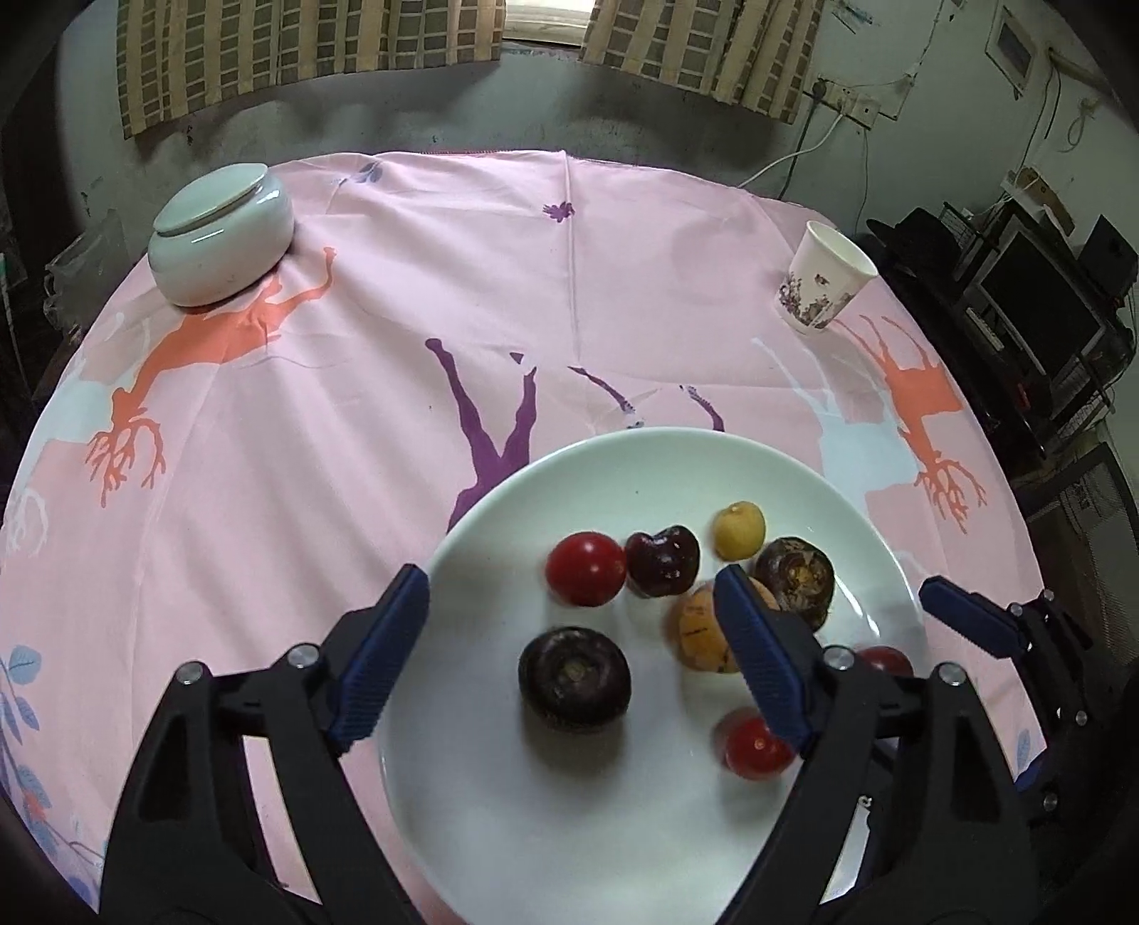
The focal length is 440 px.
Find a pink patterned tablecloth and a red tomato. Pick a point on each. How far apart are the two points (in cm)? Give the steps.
Pink patterned tablecloth: pixel (355, 398), depth ≈ 22.1 cm
Red tomato: pixel (584, 567), depth ≈ 16.1 cm
Difference in the image plane ≈ 14.4 cm
Depth difference = 22.1 - 16.1 = 6.0 cm
Straight-line distance = √(difference in the image plane² + depth difference²) = √(14.4² + 6.0²) = 15.6 cm
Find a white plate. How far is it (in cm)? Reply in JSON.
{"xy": [497, 817], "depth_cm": 12.0}
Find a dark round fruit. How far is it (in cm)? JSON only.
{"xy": [573, 677], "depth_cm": 14.1}
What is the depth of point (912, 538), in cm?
22.7
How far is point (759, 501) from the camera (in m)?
0.21
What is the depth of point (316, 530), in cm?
17.6
